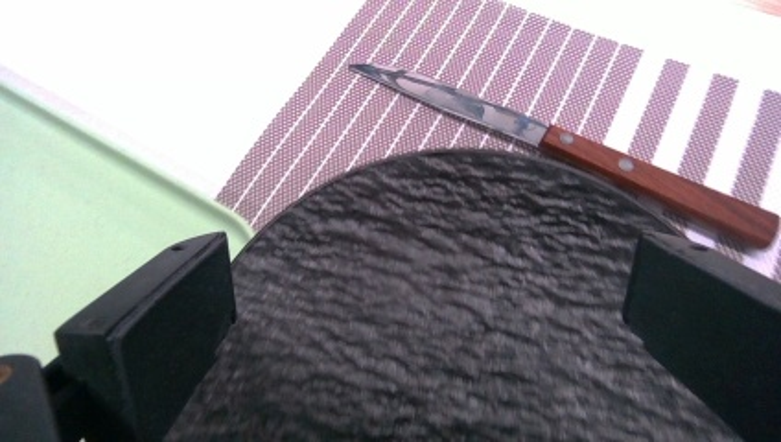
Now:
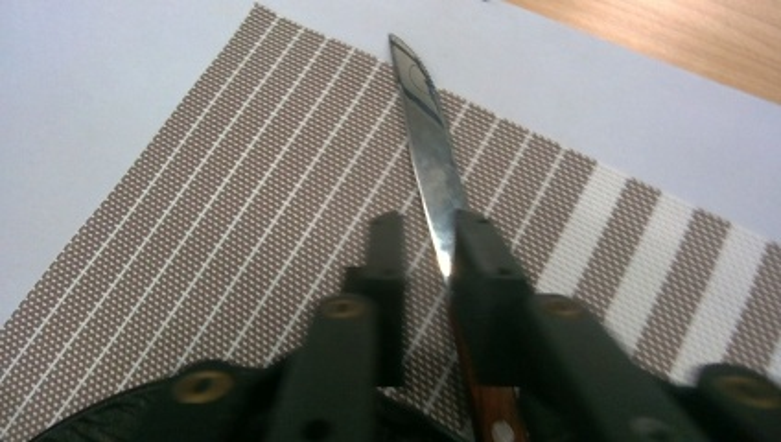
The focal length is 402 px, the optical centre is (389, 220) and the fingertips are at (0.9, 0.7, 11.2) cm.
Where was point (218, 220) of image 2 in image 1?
[378, 105]
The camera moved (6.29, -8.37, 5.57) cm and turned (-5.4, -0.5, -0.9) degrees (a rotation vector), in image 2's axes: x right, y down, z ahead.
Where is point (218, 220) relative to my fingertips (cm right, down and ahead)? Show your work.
Match in image 1: (378, 105)
Lens distortion: small
Corrected for the turn = (378, 105) rotated by (5.4, 0.5, 0.9) degrees = (383, 63)
Shift in x = 383 - 218 = 165 px
Pixels from centre = 383 - 389 = -6 px
Depth = (focal length × move right - pixels from centre × move ahead) / shift = (402 × 6.29 - (-6) × 5.57) / 165 = (2528.58 - (-33.42)) / 165 = 2562 / 165 = 15.5 cm
Right of the camera = (x - centre x) × depth / focal length = (218 - 389) × 15.5 / 402 = -6.6 cm
Down from the camera = (y - centre y) × depth / focal length = (220 - 220) × 15.5 / 402 = 0.0 cm
Offset = (right, down, depth) - fingertips = (-6.6, 0.0, 15.5) - (0.9, 0.7, 11.2) = (-7.5, -0.7, 4.3) cm
Would closing now pinch that exact spot? no
